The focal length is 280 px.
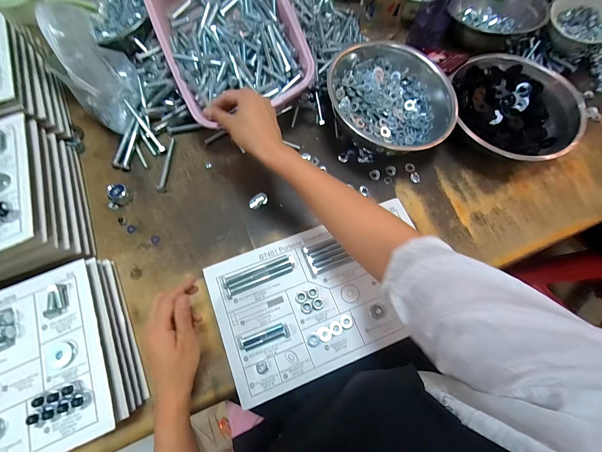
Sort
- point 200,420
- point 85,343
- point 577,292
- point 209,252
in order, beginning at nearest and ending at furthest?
point 85,343, point 209,252, point 200,420, point 577,292

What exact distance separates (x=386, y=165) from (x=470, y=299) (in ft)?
1.185

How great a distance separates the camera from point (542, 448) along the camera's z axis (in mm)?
152

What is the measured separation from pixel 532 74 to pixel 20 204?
93.0cm

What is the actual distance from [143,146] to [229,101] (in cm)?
25.8

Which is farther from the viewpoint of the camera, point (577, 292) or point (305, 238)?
point (577, 292)

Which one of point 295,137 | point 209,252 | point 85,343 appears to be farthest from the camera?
point 295,137

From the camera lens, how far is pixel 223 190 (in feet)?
1.740

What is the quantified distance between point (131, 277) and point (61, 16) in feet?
1.377

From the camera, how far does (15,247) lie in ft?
1.164

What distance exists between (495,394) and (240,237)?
1.322 feet

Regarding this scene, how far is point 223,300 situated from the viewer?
1.499ft

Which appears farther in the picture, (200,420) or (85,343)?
(200,420)

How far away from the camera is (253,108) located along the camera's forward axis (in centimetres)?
37.8

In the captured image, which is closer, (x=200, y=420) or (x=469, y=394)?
(x=469, y=394)

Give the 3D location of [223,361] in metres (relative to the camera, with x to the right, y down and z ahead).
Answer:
(-0.120, 0.212, 0.432)

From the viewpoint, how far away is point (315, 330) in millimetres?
446

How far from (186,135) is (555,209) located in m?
0.747

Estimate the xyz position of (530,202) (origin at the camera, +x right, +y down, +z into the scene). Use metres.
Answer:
(0.451, -0.046, 0.543)

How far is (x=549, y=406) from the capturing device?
6.45 inches

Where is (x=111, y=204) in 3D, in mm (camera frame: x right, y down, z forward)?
(-352, -40, 513)

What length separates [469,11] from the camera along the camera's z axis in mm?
690

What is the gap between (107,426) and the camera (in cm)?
32.1
